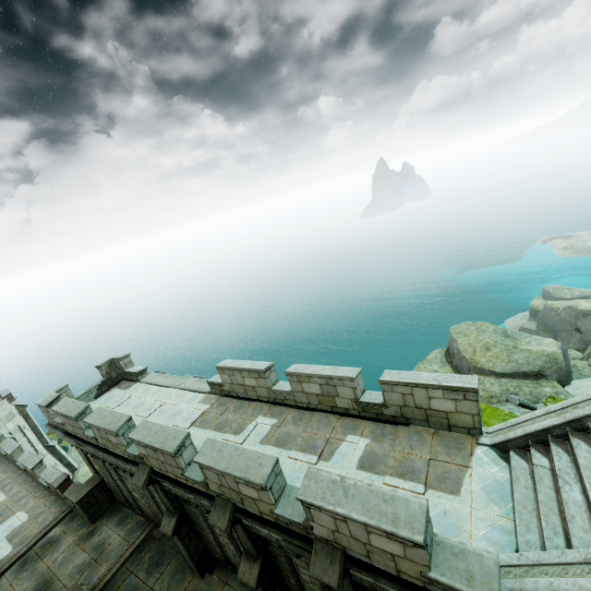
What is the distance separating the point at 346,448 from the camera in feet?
25.7

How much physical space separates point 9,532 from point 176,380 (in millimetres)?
11688

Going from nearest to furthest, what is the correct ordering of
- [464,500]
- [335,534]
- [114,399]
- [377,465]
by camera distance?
[335,534] < [464,500] < [377,465] < [114,399]

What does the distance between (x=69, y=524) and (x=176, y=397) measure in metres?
8.48

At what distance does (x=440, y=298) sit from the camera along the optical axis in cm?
7044

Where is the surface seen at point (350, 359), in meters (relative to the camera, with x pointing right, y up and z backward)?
(11.44, -13.36, -61.50)

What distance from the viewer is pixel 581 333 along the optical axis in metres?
20.6

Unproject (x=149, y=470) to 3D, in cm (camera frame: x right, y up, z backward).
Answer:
(-442, -529, -893)

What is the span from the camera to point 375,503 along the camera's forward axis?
4.97m

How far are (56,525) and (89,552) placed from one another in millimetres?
3272

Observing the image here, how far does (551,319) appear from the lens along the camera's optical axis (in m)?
33.4

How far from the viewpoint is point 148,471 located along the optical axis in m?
8.92

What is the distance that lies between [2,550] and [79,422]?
9592mm

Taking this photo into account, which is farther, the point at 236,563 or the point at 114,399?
the point at 114,399

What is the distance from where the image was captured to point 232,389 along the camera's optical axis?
11336mm

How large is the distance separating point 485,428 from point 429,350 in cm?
5923

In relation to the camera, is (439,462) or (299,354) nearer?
(439,462)

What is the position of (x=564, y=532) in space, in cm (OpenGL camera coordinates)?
(425, -374, -466)

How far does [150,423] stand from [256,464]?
4354 millimetres

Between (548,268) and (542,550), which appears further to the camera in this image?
(548,268)

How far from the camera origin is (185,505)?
9711mm

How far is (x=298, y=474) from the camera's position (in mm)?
7488

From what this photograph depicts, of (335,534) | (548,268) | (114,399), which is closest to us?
(335,534)
